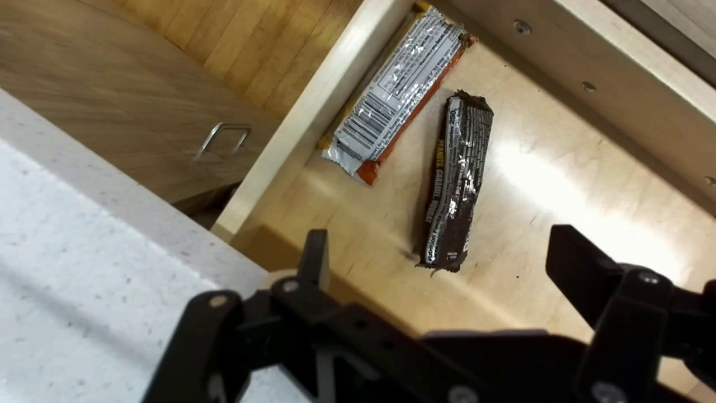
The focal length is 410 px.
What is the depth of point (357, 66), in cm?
22.8
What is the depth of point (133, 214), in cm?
16.5
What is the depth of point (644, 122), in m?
0.250
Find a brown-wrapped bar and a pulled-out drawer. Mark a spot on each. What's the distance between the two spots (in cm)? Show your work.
Brown-wrapped bar: at (458, 182), depth: about 27.1 cm
Pulled-out drawer: at (363, 220), depth: about 30.8 cm
Offset across the image: about 6.8 cm
Depth offset = 30.8 - 27.1 = 3.7 cm
Straight-line distance = sqrt(offset across the image^2 + depth offset^2) = sqrt(6.8^2 + 3.7^2) = 7.7 cm
